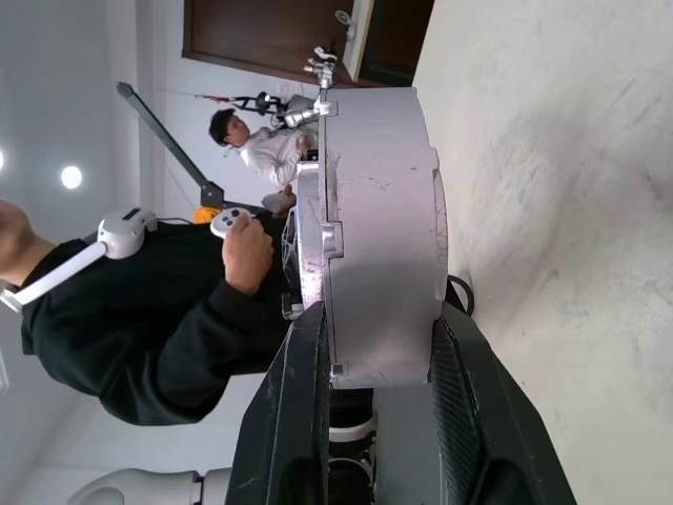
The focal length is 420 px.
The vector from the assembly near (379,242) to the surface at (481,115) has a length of 351 mm.
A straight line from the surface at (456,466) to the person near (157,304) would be 818 mm long.
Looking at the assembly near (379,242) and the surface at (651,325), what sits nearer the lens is the assembly near (379,242).
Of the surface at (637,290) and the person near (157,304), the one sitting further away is the person near (157,304).
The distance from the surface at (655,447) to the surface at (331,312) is 157 mm.
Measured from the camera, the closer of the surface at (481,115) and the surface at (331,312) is the surface at (331,312).
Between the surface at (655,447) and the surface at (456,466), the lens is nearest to the surface at (456,466).
